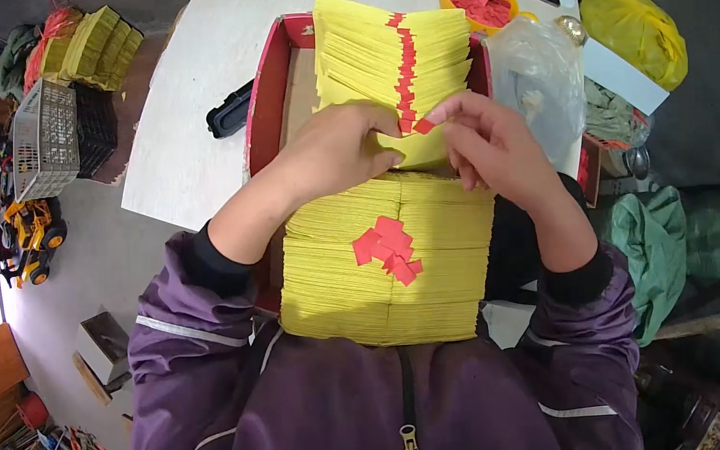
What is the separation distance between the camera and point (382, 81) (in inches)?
11.49

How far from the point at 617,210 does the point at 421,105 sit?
65.0 cm

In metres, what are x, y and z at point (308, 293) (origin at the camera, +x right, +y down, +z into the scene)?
(-0.053, 0.070, 0.293)

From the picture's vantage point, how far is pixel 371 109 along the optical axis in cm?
25.3

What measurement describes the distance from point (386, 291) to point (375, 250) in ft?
0.143

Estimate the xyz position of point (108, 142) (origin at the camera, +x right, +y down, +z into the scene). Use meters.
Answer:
(-1.309, -0.446, 1.075)

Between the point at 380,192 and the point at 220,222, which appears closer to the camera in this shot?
the point at 220,222

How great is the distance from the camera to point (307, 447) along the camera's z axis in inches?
6.39

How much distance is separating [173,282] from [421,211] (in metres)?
0.242

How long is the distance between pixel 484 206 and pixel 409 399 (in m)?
0.204

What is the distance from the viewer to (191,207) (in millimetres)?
423

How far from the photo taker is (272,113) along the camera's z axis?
0.380 metres

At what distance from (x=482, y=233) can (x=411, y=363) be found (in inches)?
5.99

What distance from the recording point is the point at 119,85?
1.084m

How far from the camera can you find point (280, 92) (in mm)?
390

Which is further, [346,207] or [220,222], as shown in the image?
[346,207]

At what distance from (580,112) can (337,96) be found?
1.413 feet

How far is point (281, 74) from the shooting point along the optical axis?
38.2cm

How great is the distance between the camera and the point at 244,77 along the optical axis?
0.411 metres

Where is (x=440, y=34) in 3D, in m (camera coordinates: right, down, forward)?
(0.093, -0.225, 0.286)

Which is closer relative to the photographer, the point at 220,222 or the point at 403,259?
the point at 220,222
